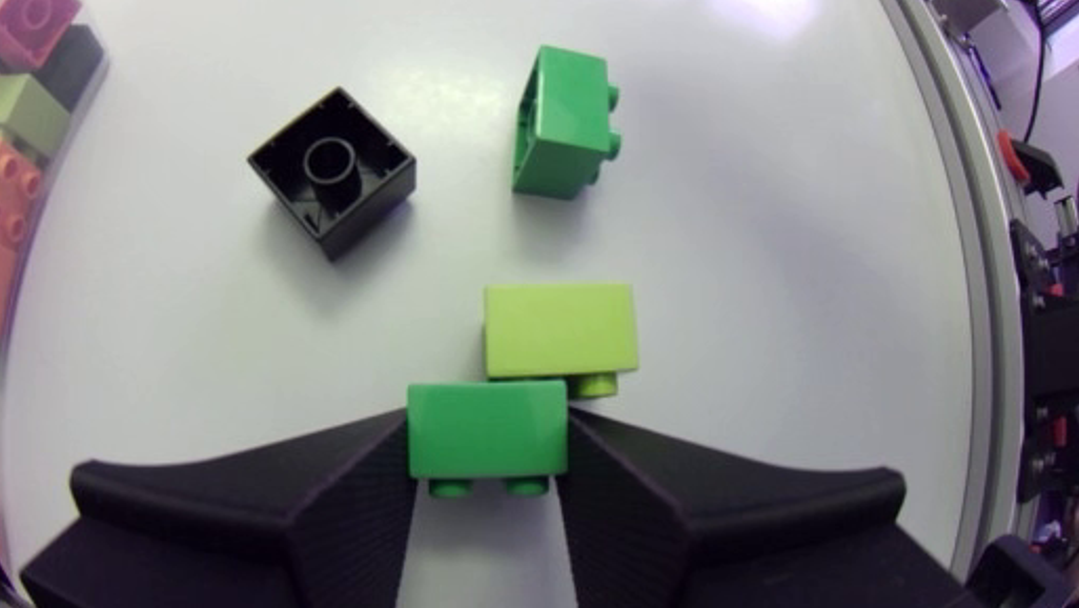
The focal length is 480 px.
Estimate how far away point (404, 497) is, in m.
0.086
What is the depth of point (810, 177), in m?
0.160
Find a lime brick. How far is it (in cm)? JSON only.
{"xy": [560, 327], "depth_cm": 9.4}
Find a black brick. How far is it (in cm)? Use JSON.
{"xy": [331, 169], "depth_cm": 11.9}
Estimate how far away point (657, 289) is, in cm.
13.8
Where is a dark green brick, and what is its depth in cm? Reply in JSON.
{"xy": [489, 430], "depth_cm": 8.9}
